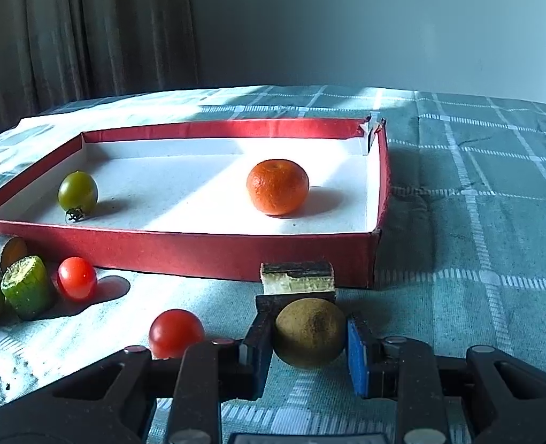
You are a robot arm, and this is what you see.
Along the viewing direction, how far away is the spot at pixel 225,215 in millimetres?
288 mm.
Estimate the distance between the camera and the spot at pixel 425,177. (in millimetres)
315 mm.
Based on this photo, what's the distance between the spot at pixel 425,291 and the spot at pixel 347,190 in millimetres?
124 mm.
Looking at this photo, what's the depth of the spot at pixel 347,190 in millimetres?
306 mm.
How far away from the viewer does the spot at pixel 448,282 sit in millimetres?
202 mm.
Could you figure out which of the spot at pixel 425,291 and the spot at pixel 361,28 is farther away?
The spot at pixel 361,28.
